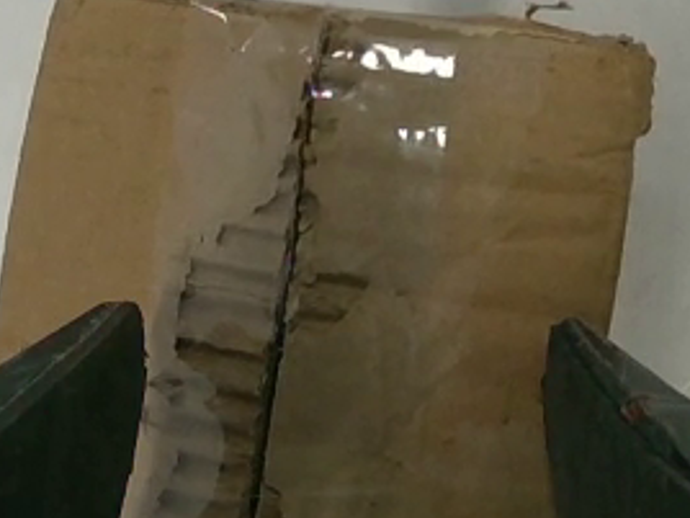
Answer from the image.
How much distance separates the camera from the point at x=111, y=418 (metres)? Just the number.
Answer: 0.135
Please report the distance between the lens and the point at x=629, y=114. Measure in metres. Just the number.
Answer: 0.152
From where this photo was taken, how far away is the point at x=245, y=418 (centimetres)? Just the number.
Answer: 16.2
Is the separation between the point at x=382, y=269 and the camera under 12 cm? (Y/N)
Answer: N
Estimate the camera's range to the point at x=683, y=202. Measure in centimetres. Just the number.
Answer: 35.3
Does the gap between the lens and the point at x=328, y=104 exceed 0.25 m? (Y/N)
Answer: N
